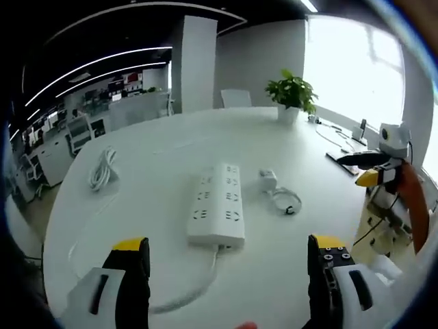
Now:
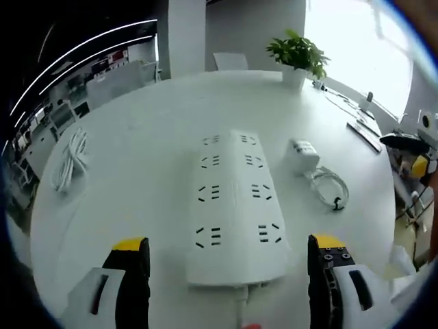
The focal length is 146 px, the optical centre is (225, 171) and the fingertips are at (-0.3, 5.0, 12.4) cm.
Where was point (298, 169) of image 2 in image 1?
[262, 188]
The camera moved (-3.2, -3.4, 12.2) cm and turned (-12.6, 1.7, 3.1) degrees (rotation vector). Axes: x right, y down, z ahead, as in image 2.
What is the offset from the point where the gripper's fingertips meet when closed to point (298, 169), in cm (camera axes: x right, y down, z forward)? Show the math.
In image 1: (262, 188)
Lens distortion: too large to triangulate
Depth by eye: about 18.9 cm
Right of the camera: about 10.3 cm
Down from the camera: about -0.3 cm
From the fingertips = (right, down, depth) - fingertips = (10.3, -0.3, 18.9) - (-0.3, 5.0, 12.4) = (10.6, -5.3, 6.5) cm
Between the fingers? no
